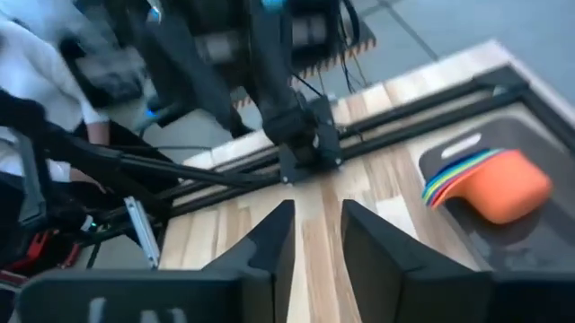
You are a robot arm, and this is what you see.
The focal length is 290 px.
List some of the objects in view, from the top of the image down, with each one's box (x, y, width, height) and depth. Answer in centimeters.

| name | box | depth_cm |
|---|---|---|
| gray cutting board | [419, 118, 156, 154] | 33.9 |
| orange cup | [433, 150, 120, 74] | 31.7 |

